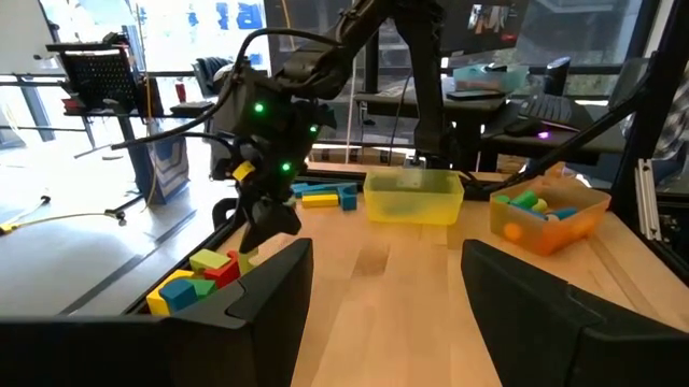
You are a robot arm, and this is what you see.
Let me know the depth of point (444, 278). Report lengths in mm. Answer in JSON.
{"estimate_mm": 510}
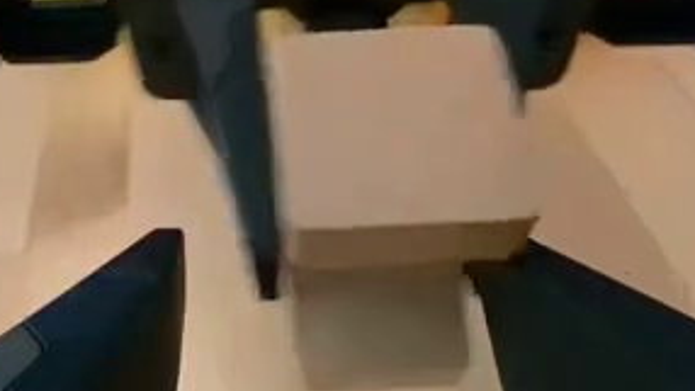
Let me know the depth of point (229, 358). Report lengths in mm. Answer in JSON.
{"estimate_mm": 315}
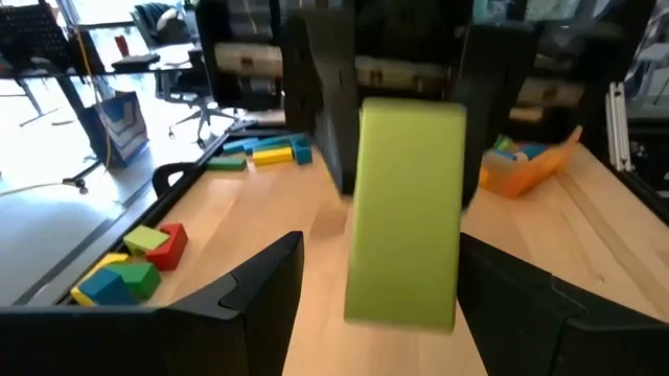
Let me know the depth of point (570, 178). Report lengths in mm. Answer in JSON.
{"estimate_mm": 540}
